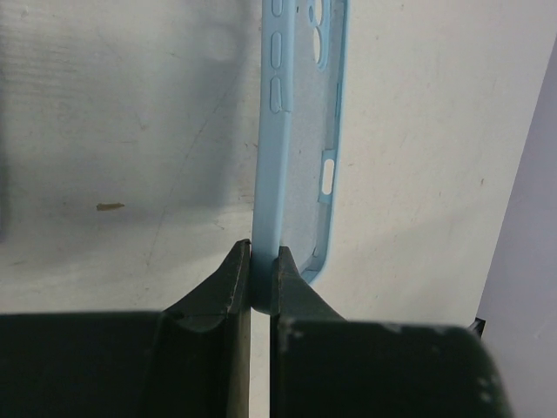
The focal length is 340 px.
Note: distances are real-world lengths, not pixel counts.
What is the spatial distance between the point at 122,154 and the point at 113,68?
0.121ft

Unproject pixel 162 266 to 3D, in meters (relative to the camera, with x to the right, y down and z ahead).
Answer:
(-0.063, 0.030, 0.187)

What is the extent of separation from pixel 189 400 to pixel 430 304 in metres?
0.53

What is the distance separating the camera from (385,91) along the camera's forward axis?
28.0 cm

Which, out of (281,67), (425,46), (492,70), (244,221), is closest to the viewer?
(281,67)

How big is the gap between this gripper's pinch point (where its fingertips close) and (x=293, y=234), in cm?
2.6

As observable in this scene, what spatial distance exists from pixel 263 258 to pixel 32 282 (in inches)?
4.09

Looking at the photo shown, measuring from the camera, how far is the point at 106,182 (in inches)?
6.14

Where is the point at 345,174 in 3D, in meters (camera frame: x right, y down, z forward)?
(0.056, -0.031, 0.275)

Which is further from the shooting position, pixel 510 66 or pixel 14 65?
pixel 510 66

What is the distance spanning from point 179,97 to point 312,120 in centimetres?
6.7

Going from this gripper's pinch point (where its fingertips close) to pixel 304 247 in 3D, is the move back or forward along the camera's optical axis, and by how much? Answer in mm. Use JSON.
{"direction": "forward", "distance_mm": 37}

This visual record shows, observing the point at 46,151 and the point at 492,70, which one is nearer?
the point at 46,151

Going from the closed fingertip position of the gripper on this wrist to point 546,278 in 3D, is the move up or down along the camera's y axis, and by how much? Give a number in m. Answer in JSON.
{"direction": "down", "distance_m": 0.110}

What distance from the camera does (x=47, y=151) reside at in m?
0.14

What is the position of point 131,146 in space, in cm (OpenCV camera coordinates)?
(-6.8, -3.1, 15.9)

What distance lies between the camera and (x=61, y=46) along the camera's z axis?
13.1 cm

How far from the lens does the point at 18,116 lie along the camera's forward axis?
0.13 m

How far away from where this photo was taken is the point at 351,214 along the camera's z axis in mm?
296

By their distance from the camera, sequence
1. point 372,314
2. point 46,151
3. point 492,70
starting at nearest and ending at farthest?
point 46,151, point 372,314, point 492,70

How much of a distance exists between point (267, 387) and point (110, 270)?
0.16 metres

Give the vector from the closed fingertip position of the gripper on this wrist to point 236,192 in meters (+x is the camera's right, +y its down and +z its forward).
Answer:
(-0.019, -0.029, 0.058)

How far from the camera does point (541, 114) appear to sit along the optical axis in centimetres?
61.5

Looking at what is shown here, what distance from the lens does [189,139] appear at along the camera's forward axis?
0.582 feet

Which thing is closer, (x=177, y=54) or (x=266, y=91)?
(x=266, y=91)

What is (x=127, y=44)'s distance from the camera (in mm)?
146

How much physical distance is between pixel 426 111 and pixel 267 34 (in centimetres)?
26.9
